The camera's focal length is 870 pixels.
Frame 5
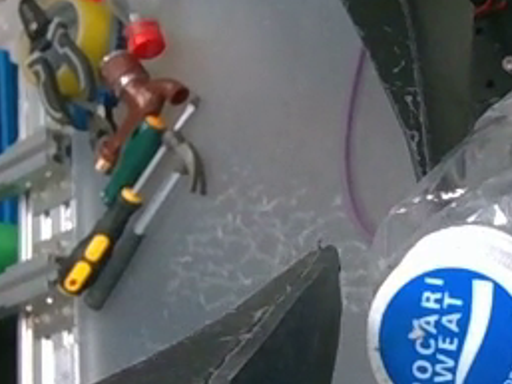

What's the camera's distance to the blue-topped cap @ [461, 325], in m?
0.131
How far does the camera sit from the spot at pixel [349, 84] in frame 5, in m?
0.641
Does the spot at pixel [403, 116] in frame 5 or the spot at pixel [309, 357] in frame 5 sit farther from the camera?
spot at pixel [403, 116] in frame 5
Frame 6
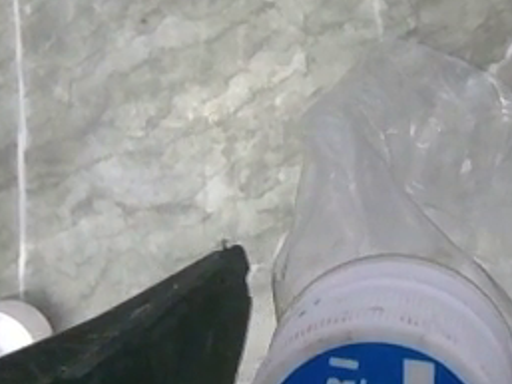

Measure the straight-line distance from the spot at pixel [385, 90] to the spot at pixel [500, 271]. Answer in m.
0.074
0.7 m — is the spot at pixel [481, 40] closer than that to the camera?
yep
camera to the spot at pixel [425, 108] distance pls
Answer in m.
0.289
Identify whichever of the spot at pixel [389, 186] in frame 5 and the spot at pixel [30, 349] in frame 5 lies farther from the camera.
spot at pixel [30, 349] in frame 5
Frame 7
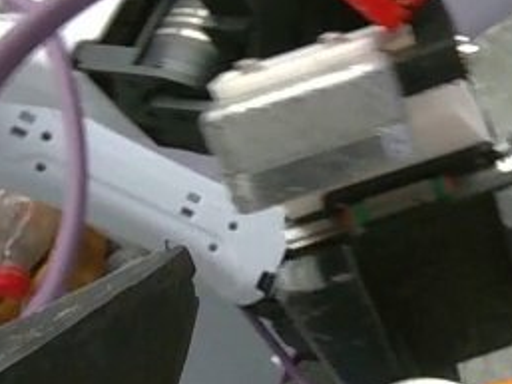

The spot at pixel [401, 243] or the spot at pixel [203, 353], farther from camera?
spot at pixel [203, 353]
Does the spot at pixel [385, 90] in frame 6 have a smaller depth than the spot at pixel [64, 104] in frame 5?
yep
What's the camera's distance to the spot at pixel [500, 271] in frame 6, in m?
0.290
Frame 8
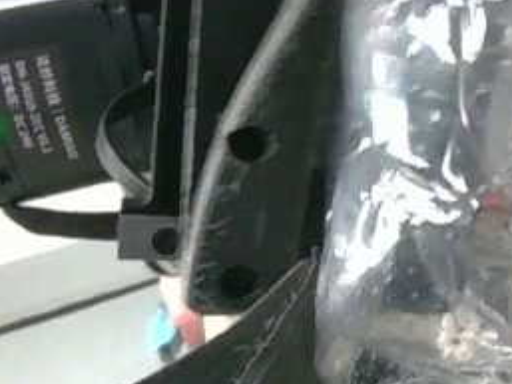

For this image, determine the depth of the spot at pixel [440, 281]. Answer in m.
0.111
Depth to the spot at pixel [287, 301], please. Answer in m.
0.120
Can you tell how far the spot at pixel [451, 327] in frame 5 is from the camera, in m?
0.132
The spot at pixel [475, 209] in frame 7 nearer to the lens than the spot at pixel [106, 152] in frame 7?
yep
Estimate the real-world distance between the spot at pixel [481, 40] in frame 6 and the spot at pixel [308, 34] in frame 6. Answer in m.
0.058
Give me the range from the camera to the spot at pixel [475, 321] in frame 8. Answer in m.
0.111
